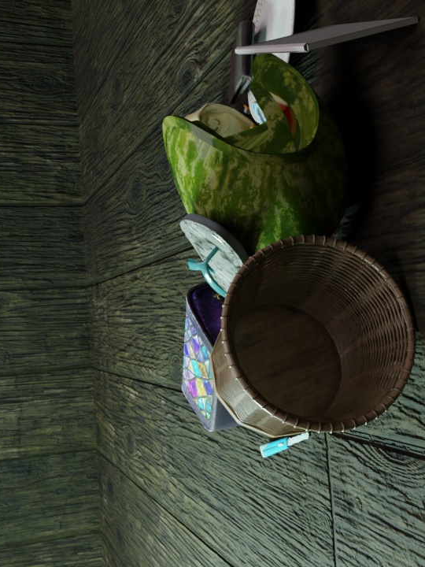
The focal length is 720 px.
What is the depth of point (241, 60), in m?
1.194
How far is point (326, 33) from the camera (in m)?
0.866
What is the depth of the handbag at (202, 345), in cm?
124.5
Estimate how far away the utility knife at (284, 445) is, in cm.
118.0
